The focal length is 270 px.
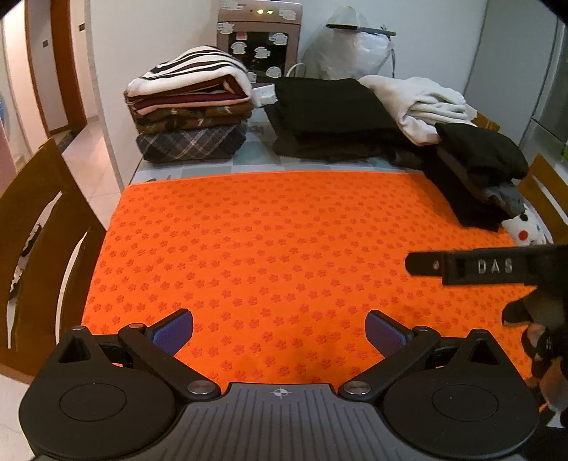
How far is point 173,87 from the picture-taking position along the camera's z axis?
352 mm

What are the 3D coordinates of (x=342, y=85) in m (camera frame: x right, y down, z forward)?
(0.137, -0.359, 0.503)

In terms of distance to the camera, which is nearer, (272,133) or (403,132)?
(403,132)

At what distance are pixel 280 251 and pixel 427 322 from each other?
0.724ft

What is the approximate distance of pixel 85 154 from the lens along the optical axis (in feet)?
6.406

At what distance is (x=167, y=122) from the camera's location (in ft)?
1.328

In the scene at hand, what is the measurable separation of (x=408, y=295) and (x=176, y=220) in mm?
351

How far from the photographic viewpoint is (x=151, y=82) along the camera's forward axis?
1.117 feet

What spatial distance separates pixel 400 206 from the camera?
0.451m

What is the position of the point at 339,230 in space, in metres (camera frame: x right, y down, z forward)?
(0.088, -0.025, 0.392)

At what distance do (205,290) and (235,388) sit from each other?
0.849ft

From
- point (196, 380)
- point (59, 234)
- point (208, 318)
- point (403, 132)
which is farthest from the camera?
point (403, 132)

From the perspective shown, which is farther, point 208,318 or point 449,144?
point 449,144

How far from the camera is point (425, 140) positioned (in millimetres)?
468

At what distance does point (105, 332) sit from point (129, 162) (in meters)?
1.137

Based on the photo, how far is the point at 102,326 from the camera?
0.834 feet

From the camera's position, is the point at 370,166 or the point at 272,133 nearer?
the point at 370,166

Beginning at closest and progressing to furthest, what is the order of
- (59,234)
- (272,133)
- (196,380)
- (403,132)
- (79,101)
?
(196,380), (59,234), (403,132), (272,133), (79,101)

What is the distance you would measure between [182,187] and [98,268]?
0.200m

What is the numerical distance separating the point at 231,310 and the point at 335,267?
0.146 m

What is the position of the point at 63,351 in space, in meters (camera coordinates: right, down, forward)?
(-0.075, 0.036, 0.063)

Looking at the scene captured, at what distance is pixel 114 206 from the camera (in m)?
1.496

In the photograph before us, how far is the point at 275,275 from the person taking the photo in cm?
33.2
